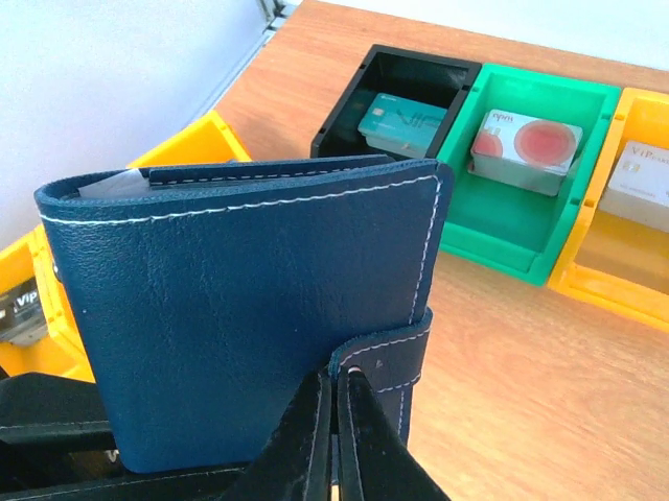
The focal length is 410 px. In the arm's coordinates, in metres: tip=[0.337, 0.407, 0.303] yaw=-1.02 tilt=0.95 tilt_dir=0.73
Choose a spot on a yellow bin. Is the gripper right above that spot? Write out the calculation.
Yellow bin: pixel (609, 245)
Spot straight below the gripper: (334, 392)
Gap right in the image ≈ 0.189 m
Gap up in the image ≈ 0.159 m
Image right, in the arm's axes = (cos(yaw), sin(yaw)) = (cos(-1.02), sin(-1.02)) = (0.523, -0.852)
Image up, in the arm's axes = (-sin(yaw), cos(yaw)) = (0.852, 0.523)
Move = gap right × image right + gap up × image up = 0.189 × (0.523, -0.852) + 0.159 × (0.852, 0.523) = (0.234, -0.078) m
Target = tip + move = (0.337, 0.407) + (0.234, -0.078) = (0.571, 0.329) m
Distance to move = √(0.234² + (-0.078)²) = 0.247 m
Lined up (within 0.02 m)? 0.247 ≥ 0.02, so no
